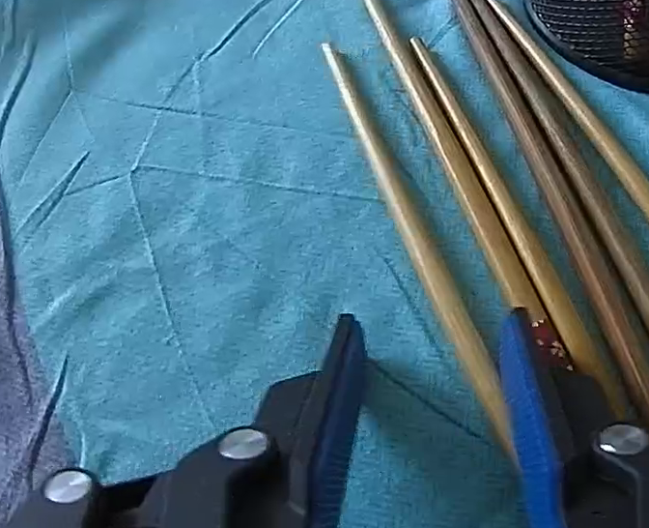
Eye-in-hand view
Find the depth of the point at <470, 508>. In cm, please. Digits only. 11.3
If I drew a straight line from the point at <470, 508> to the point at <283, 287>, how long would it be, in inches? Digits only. 2.6
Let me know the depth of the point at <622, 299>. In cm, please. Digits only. 13.1
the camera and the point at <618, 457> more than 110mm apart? No
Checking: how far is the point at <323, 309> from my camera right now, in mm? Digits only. 138
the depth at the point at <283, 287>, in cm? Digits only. 14.2
